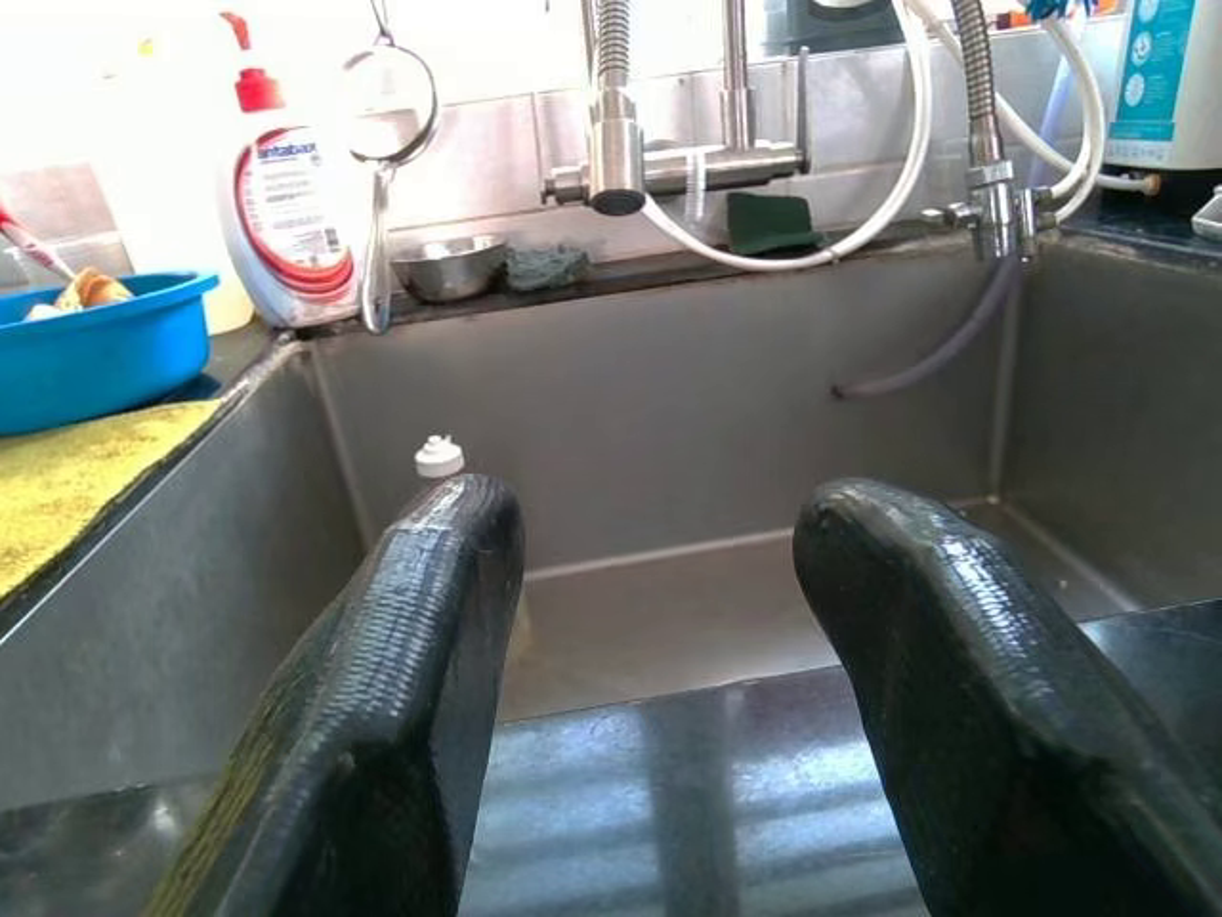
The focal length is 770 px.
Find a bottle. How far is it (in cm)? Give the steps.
Pixel: (281, 220)
Endpoints: (266, 70), (298, 325)
Size in pixels = sqrt((298 - 266)^2 + (325 - 70)^2) = 257 px
True size: about 15.5 cm
Distance = focal length * true size / size in pixels = 770 * 15.5 / 257 = 46.4 cm
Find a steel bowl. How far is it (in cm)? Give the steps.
Pixel: (455, 268)
Endpoints: (397, 277), (505, 263)
Size in pixels = sqrt((505 - 397)^2 + (277 - 263)^2) = 109 px
True size: about 7.3 cm
Distance = focal length * true size / size in pixels = 770 * 7.3 / 109 = 51.6 cm
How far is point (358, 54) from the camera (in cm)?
49.7
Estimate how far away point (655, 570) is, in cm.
60.5
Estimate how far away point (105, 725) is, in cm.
24.7
